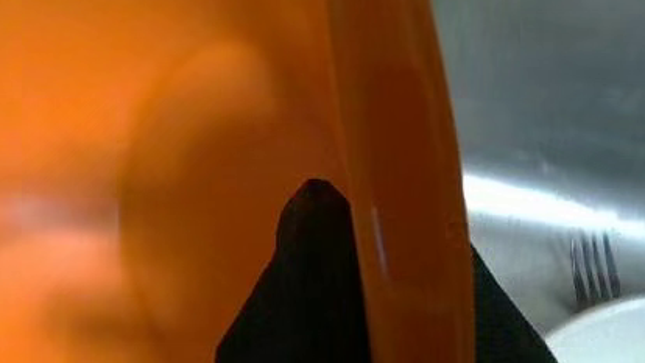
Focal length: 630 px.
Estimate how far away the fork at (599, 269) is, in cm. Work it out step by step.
True size ≈ 2.0 cm
Edge pixels: (572, 273), (615, 267)
Apparent size = √((615 − 572)² + (273 − 267)²) = 43 px
Distance from the camera = focal length × true size ÷ apparent size = 630 × 2.0 ÷ 43 = 29.3 cm
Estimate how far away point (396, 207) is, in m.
0.058
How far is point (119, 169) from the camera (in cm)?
17.3
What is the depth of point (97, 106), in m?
0.172
